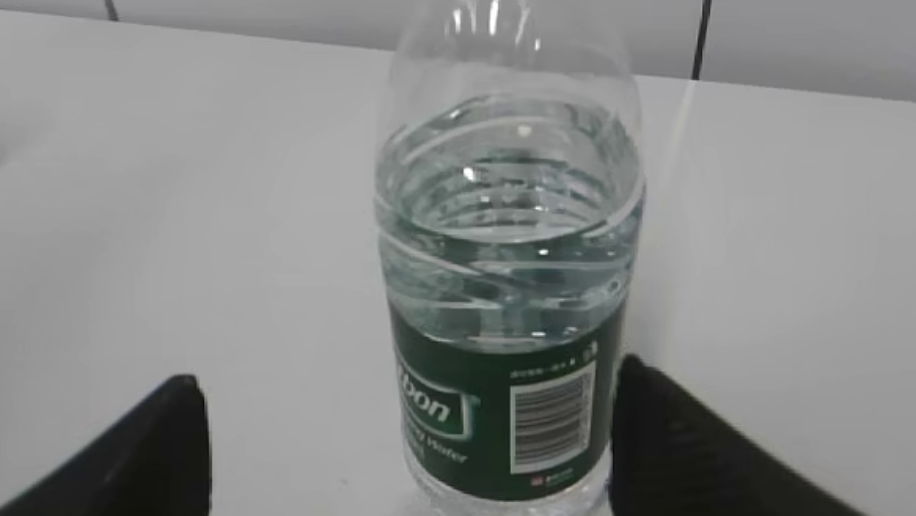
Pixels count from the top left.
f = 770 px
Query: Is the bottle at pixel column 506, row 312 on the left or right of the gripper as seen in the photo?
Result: Right for the bottle at pixel column 506, row 312.
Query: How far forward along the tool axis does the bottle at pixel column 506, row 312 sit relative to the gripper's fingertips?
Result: 3.7 cm along the approach axis.
